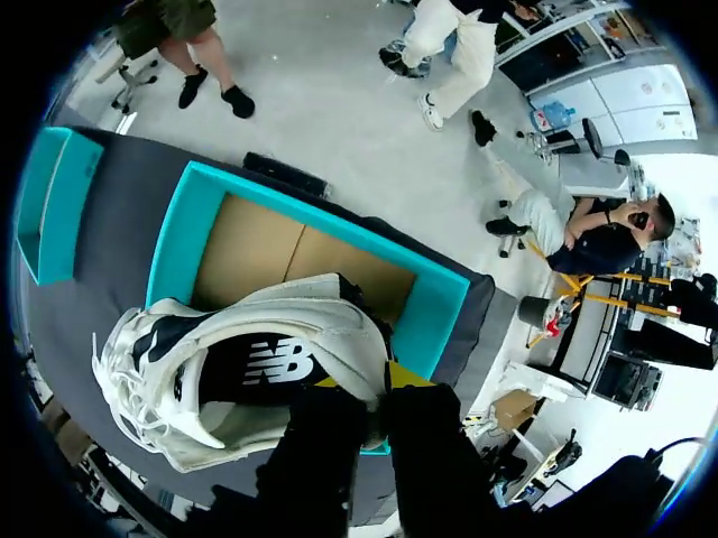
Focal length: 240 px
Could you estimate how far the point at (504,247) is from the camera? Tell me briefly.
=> Approximately 149.2cm.
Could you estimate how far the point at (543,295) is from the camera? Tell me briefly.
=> Approximately 173.0cm.
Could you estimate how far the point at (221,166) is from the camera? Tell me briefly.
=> Approximately 29.8cm.
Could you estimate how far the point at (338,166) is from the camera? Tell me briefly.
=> Approximately 109.0cm.
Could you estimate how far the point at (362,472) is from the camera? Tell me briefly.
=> Approximately 45.1cm.
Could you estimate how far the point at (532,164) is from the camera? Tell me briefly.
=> Approximately 105.8cm.
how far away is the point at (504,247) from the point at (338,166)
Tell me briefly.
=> 122.0cm
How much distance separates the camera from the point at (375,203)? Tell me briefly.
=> Somewhere near 117.2cm.
